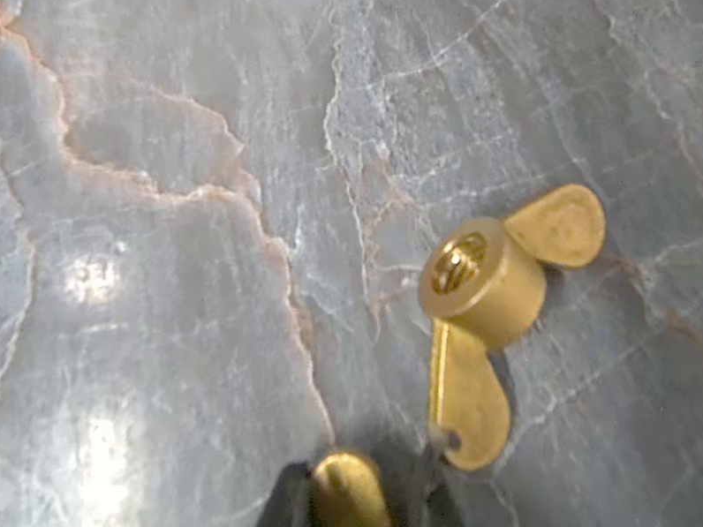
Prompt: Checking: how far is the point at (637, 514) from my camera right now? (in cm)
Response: The camera is 10.3 centimetres from the point at (637, 514).

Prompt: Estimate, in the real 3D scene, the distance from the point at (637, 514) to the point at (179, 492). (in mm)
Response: I'd say 75 millimetres.

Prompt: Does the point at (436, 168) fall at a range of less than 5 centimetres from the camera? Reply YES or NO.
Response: NO

